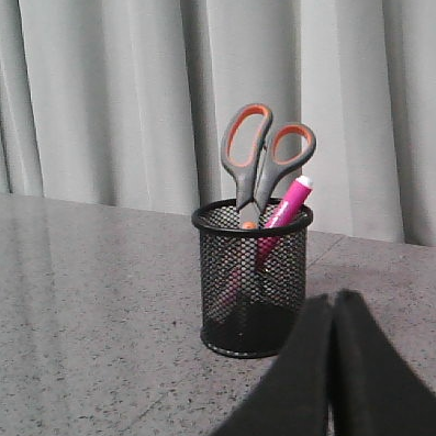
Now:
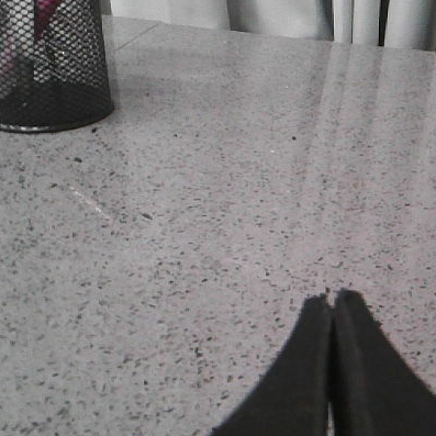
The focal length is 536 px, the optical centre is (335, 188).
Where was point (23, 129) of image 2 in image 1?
[236, 354]
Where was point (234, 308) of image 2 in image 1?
out of view
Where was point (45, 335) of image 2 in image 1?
out of view
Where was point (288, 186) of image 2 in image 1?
out of view
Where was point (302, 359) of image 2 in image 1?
on the gripper
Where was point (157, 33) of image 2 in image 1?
[342, 248]
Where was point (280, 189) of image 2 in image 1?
out of view
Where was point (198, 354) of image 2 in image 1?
out of view
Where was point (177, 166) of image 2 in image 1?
hidden
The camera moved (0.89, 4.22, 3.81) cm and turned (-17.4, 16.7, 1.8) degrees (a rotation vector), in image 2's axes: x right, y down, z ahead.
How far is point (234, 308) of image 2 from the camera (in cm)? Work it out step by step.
In image 1: out of view, so can't triangulate
Estimated depth ≈ 21.4 cm
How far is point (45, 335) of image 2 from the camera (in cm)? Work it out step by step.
In image 1: out of view, so can't triangulate
Estimated depth ≈ 19.5 cm
